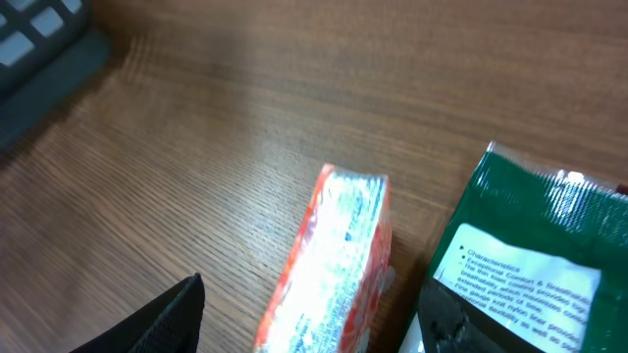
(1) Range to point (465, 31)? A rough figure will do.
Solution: Approximately 22 cm
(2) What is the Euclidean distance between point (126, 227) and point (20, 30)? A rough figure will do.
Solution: Approximately 18 cm
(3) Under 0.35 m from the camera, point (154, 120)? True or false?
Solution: True
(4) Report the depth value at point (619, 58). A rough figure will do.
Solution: Approximately 18 cm
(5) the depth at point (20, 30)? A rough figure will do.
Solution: Approximately 24 cm
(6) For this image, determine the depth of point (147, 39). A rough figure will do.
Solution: Approximately 31 cm
